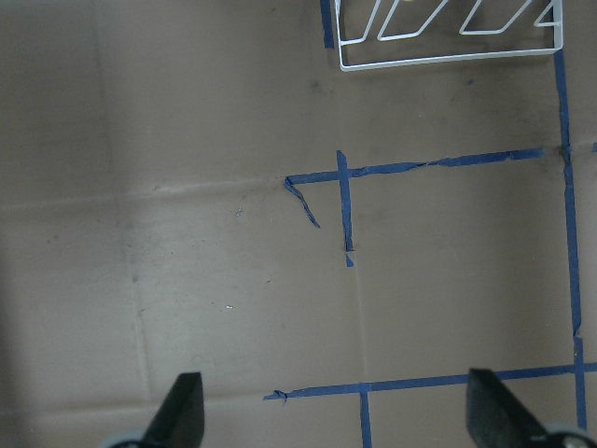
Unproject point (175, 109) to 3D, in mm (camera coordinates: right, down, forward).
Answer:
(-136, -125, 473)

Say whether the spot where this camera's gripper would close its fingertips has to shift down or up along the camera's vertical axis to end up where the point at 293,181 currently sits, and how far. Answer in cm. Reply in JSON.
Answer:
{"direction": "up", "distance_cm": 10.4}

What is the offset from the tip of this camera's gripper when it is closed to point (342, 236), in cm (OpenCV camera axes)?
(3.5, -4.4, 31.6)

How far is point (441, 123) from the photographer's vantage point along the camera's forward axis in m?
0.463

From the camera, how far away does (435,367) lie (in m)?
0.483

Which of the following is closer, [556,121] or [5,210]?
[556,121]

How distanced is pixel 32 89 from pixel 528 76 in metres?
0.538

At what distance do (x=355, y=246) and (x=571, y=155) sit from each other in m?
0.248

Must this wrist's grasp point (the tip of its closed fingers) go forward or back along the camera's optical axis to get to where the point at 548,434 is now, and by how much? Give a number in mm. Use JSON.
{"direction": "back", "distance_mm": 51}

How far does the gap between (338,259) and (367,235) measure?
0.041 m

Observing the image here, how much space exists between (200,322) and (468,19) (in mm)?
430

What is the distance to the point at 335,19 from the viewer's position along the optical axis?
0.459 meters

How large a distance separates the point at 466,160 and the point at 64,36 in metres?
0.457

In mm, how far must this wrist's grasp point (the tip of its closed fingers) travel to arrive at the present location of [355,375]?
349

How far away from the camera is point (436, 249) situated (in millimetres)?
474

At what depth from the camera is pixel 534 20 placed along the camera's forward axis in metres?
0.450

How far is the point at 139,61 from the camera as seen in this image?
0.471 meters

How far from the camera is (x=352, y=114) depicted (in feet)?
1.531

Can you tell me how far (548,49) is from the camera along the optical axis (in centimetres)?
44.9

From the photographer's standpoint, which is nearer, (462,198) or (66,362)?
(462,198)

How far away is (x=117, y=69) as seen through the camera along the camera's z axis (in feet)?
1.550

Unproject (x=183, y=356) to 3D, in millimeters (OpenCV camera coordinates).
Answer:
(-133, 150, 493)

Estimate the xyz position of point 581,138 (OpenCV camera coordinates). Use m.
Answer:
(0.299, -0.091, 0.459)

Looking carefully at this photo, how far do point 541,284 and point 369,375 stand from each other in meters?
0.213
